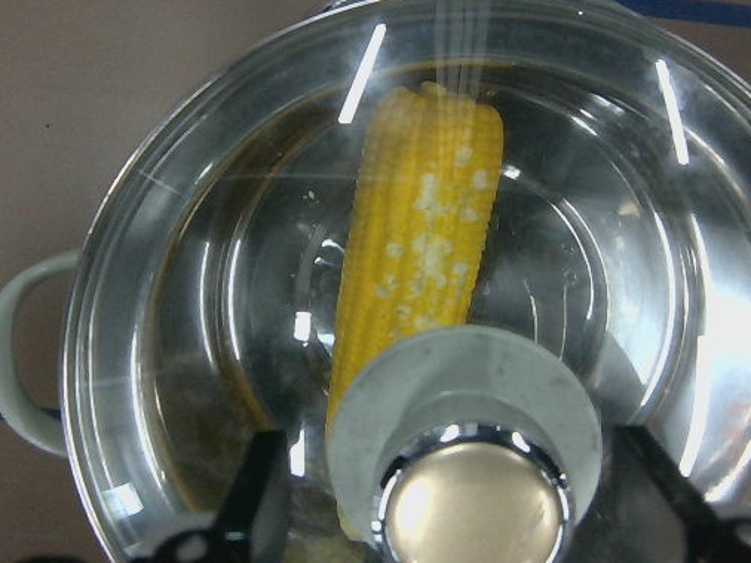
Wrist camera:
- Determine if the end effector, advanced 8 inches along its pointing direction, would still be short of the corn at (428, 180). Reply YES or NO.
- NO
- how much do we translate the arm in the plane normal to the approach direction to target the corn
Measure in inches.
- left 0.0 inches, up 2.3 inches
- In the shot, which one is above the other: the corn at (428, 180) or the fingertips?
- the corn at (428, 180)
